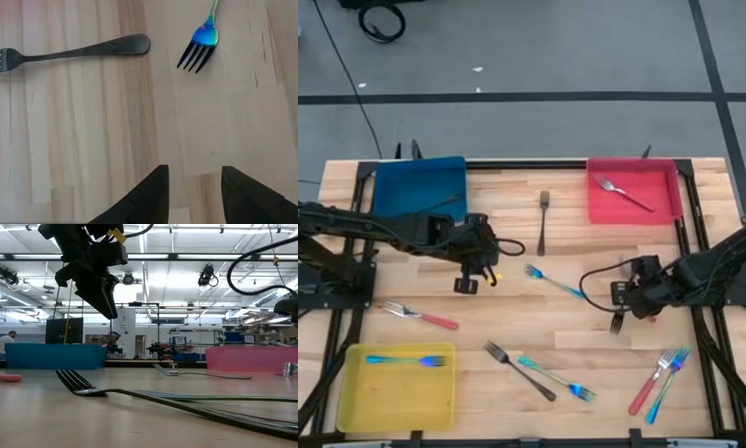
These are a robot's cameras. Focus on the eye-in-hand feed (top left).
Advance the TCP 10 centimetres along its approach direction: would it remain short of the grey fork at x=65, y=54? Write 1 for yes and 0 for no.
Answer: 1
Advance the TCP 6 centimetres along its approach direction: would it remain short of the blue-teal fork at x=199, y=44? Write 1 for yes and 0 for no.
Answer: 1
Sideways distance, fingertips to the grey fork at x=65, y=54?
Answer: Left: 128 millimetres.
